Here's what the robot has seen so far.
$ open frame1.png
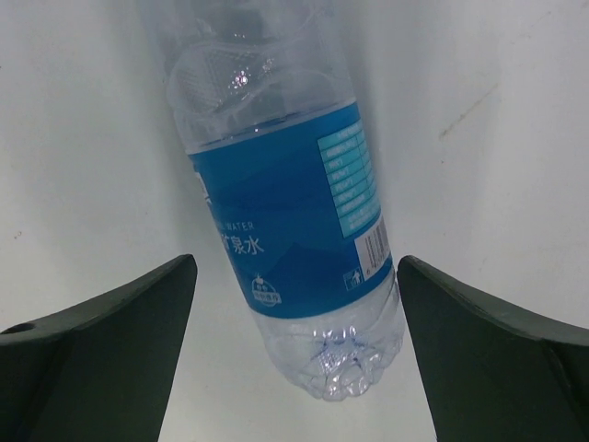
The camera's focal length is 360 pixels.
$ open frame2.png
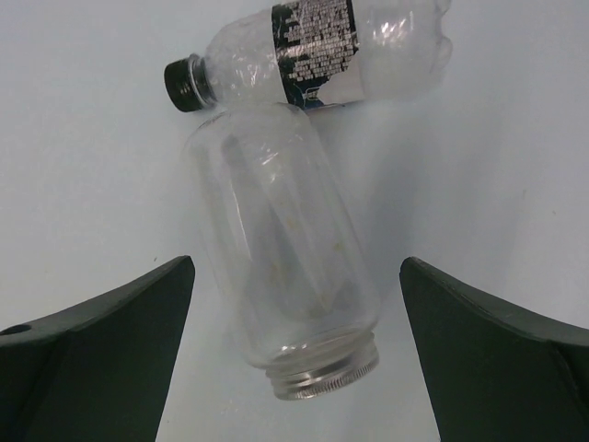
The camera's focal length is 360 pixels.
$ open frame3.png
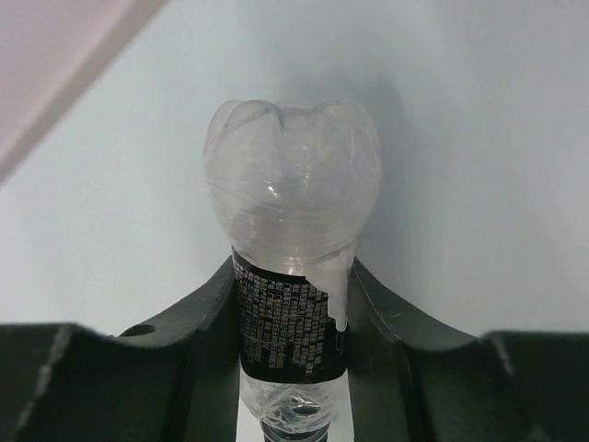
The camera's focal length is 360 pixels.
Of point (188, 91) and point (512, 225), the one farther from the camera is point (188, 91).
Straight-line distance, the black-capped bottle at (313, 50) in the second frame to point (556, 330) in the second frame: 15.5 centimeters.
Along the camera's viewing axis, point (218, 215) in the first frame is 12.5 centimeters out.
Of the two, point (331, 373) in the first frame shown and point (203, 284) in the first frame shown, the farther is point (203, 284) in the first frame shown.
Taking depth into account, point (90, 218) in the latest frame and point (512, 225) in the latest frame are 25.8 centimeters apart.
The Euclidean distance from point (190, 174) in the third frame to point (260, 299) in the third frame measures 11.8 centimeters.
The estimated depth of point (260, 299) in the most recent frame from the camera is 11.0 centimeters.
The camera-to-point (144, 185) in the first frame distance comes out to 17.2 centimeters.
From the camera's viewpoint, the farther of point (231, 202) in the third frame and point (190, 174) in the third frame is point (190, 174) in the third frame.
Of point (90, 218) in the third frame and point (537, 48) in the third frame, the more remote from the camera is point (90, 218) in the third frame.
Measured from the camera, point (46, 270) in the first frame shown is 18.8 centimeters away.
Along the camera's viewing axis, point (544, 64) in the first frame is 15.3 centimeters out.
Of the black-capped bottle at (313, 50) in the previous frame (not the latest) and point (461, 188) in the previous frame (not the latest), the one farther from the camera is point (461, 188) in the previous frame (not the latest).
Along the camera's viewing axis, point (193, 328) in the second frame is 21.2 centimeters out.
